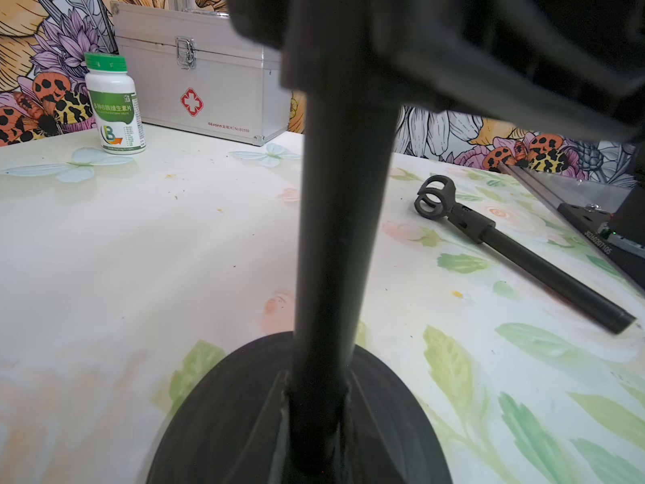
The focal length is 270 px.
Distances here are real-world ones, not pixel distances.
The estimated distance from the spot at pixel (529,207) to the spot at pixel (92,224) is 52.0 cm.
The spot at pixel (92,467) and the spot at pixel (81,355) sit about 5.6 cm from each other.
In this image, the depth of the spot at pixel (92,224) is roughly 23.0 cm.
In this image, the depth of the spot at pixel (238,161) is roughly 39.2 cm.
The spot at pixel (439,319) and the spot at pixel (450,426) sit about 6.9 cm from each other.
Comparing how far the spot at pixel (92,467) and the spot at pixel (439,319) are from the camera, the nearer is the spot at pixel (92,467).
